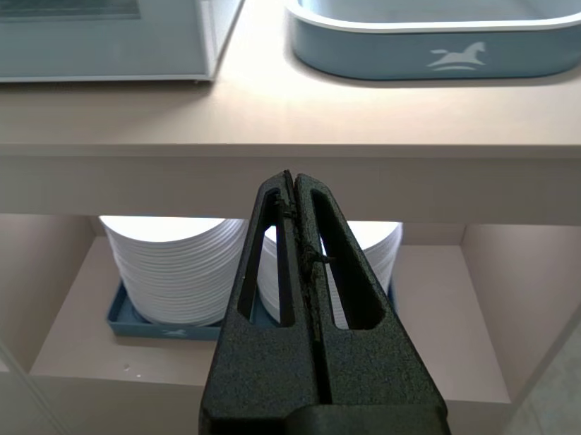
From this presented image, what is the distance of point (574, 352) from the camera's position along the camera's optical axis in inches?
50.34

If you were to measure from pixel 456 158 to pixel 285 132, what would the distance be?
0.506ft

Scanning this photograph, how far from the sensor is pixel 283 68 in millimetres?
528

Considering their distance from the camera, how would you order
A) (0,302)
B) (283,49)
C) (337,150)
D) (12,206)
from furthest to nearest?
(0,302)
(283,49)
(12,206)
(337,150)

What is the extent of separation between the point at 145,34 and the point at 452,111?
0.311 meters

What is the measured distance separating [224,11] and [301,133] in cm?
22.5

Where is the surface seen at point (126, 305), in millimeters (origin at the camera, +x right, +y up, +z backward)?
(-315, -169, -864)

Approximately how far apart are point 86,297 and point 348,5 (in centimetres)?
71.1

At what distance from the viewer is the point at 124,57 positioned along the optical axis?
0.466 metres

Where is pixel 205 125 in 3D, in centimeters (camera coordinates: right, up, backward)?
(-8.2, 8.9, -44.0)

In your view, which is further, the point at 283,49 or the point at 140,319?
the point at 140,319

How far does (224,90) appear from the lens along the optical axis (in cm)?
49.0

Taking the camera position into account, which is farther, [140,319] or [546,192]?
[140,319]

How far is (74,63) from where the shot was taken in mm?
471

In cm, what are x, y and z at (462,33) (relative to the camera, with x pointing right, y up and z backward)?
(16.9, 18.3, -46.7)

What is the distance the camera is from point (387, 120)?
442mm

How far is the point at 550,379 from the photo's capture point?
4.007 ft

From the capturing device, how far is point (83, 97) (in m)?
0.483

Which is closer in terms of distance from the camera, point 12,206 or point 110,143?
point 110,143

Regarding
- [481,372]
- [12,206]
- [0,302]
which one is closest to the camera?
[12,206]

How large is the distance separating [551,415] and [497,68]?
101.7cm

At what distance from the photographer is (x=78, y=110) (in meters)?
0.463

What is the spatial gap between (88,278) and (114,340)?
0.171m
